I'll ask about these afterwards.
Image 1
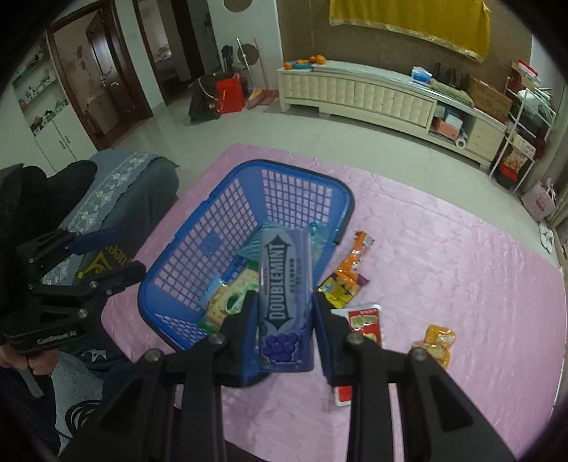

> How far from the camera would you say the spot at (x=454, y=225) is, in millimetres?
354
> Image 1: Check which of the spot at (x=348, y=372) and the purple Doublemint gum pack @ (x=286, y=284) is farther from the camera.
purple Doublemint gum pack @ (x=286, y=284)
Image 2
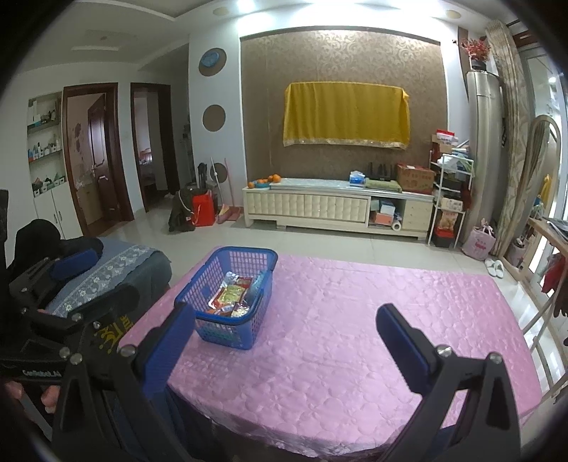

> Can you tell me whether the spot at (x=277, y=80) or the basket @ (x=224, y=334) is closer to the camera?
basket @ (x=224, y=334)
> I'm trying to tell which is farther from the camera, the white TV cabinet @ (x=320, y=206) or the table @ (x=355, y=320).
white TV cabinet
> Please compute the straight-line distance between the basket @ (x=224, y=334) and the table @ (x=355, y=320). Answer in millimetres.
315
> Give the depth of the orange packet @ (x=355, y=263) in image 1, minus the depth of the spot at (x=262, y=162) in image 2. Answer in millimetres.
-1843
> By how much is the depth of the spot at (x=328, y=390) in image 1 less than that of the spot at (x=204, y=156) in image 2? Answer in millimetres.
1967
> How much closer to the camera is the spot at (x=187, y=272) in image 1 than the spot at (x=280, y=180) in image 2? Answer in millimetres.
1645
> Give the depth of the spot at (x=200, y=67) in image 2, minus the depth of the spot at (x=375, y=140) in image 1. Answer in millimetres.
474
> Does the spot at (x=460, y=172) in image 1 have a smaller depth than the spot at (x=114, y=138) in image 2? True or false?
true
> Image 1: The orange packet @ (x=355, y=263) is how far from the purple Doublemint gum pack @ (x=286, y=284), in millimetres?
214
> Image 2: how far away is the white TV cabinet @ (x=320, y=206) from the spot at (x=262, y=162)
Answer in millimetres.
809
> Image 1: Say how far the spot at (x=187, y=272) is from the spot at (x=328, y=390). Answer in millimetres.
255
